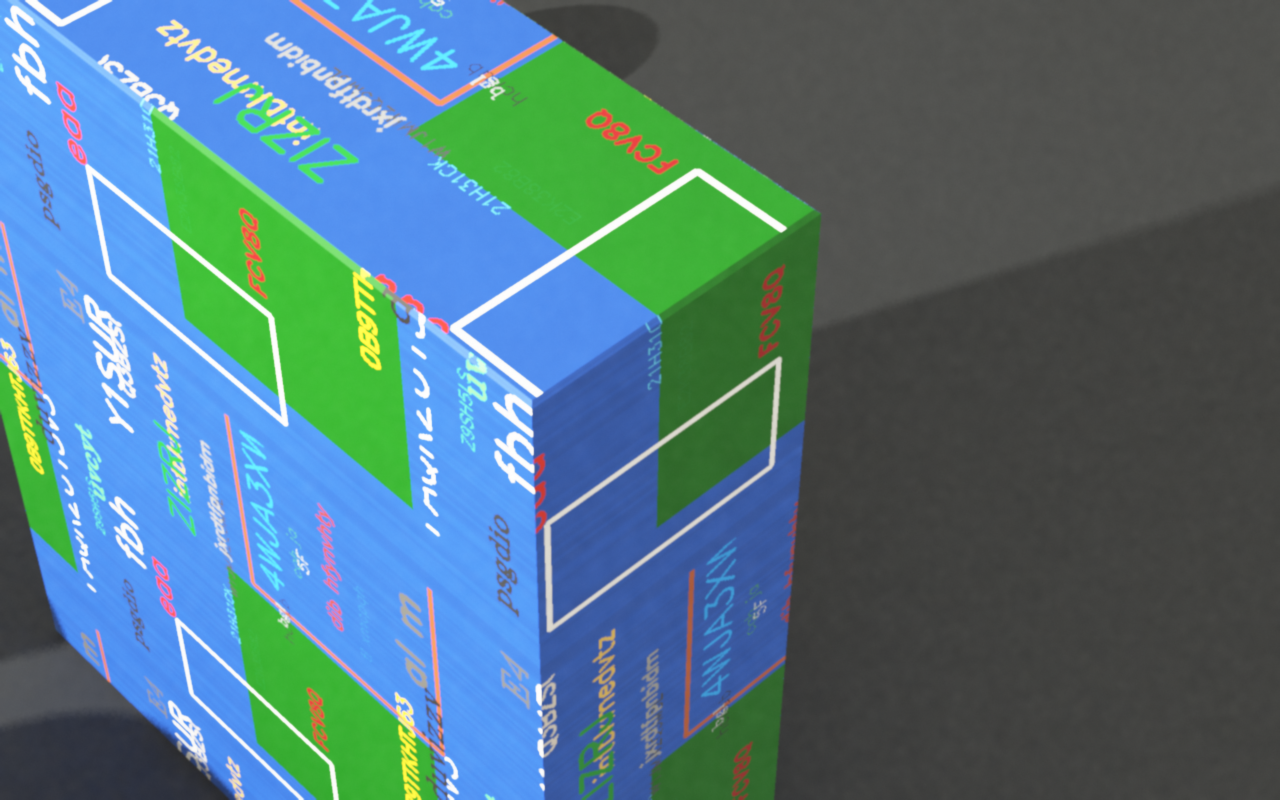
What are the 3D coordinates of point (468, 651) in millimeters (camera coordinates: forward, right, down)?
(416, -28, 41)

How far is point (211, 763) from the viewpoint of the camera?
550 mm

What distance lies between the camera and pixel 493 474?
0.38m

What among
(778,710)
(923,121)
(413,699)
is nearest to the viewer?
(413,699)

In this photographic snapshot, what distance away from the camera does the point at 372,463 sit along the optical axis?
0.41 m

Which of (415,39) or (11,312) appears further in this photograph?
(11,312)

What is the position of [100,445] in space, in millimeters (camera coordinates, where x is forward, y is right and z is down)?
(497, -105, 9)

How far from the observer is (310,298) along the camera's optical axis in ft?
1.28

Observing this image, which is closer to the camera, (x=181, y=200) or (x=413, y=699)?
(x=181, y=200)

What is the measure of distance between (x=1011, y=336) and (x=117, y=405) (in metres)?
0.26

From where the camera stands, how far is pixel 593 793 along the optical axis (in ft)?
1.43

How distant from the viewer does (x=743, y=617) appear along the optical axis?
17.37 inches

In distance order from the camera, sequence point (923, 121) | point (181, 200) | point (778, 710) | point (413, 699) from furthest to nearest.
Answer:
point (923, 121), point (778, 710), point (413, 699), point (181, 200)

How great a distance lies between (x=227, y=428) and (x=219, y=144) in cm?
6.8

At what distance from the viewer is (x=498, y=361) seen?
36.1 centimetres

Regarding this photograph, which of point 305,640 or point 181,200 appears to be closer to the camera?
point 181,200

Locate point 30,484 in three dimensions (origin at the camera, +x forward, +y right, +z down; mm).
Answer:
(544, -130, 18)

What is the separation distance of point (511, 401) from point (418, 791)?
5.14 inches

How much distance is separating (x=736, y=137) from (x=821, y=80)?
0.04 meters

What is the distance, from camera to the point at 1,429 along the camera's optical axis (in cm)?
63.0

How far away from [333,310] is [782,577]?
0.10 meters

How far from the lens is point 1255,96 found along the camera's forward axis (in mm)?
723

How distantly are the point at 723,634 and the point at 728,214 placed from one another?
89 millimetres
